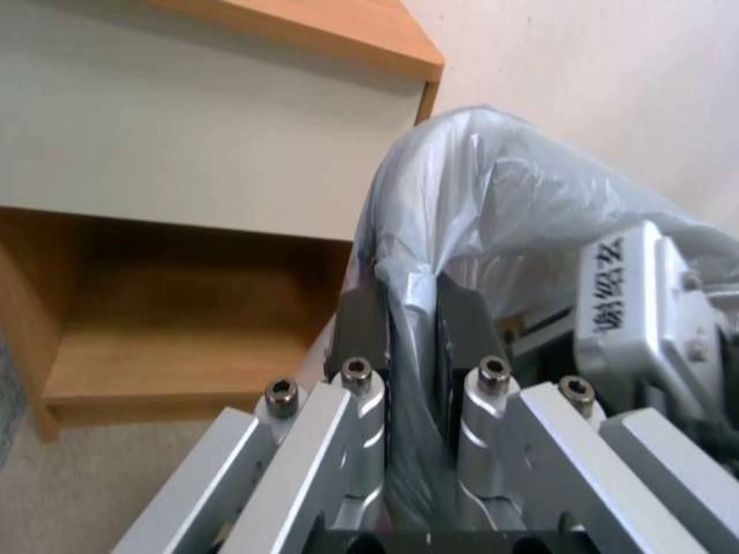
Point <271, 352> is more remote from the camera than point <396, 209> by 0.440m.
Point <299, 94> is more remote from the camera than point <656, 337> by 0.204m.
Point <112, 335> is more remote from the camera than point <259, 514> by 0.433m.
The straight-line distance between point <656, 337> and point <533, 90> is 0.770m.
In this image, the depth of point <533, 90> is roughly 0.771m.
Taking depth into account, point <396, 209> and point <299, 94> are 0.233m apart.
